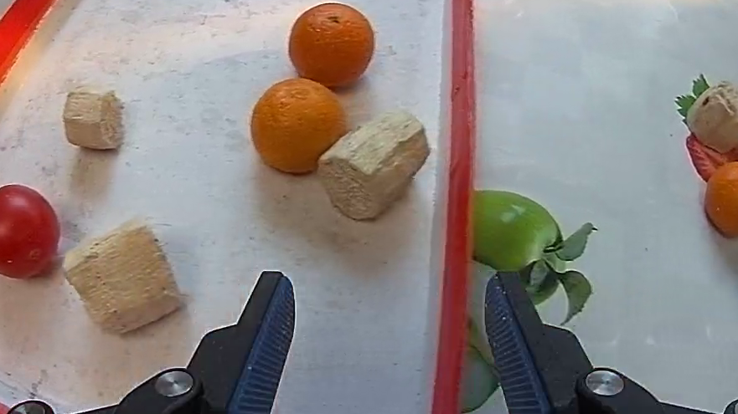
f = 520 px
If the photo is flipped horizontally, on which side of the orange at (299, 121) would the beige chunk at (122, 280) appear: left or right?
=> Right
If every pixel's x is replaced by the image width minus x, which side of the orange at (299, 121) does the beige chunk land on, left or right?
=> Right
Cropping away the half of the image with the red tomato at (16, 220), which half would be kept, left or right?
=> Right
